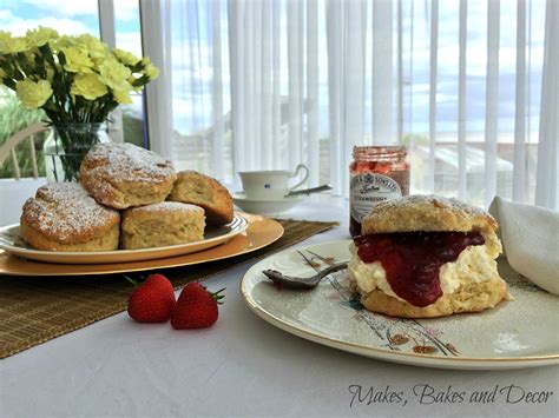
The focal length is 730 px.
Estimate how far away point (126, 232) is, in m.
0.875
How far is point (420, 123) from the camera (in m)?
1.637
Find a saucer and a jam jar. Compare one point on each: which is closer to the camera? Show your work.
Saucer: at (267, 204), depth ≈ 119.6 cm
Jam jar: at (375, 180), depth ≈ 94.2 cm
Depths: 94.2 < 119.6
Closer: jam jar
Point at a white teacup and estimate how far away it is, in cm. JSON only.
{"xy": [270, 183], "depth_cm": 123.8}
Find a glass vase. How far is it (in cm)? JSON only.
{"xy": [70, 148], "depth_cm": 103.2}
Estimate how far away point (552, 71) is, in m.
1.383
